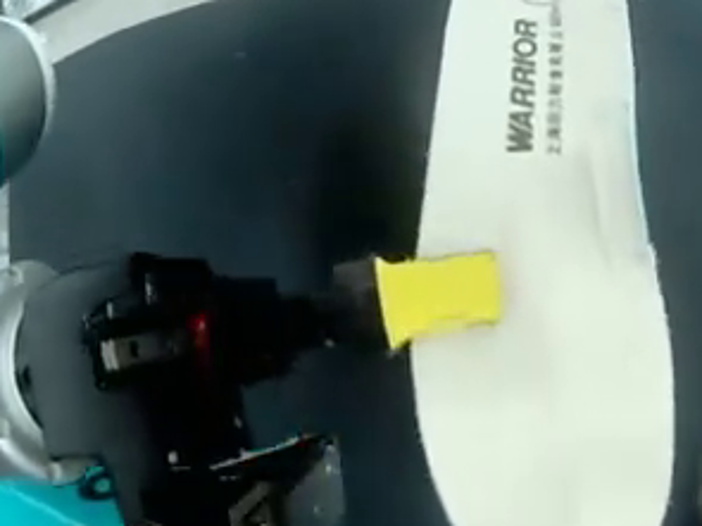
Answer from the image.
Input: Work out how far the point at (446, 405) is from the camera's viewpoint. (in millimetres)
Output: 156 millimetres.
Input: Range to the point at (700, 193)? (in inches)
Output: 10.4 inches.
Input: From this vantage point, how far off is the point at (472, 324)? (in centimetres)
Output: 14.9 centimetres.
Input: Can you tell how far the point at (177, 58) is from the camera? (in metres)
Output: 0.404 metres.
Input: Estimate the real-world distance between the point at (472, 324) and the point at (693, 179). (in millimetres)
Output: 225 millimetres.
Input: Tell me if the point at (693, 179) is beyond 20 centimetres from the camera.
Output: Yep.
